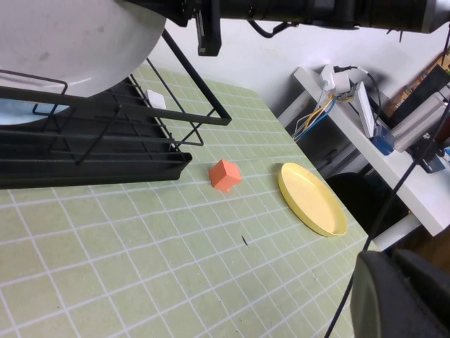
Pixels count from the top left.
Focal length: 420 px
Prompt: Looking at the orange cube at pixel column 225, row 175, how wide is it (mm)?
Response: Best guess: 55 mm.

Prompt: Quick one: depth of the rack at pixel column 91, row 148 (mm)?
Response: I'd say 479 mm.

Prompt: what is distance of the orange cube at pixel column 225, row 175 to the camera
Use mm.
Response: Approximately 702 mm.

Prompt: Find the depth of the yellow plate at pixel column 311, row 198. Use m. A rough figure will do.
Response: 0.95 m or so.

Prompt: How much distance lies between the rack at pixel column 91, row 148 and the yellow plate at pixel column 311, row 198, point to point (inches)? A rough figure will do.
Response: roughly 23 in

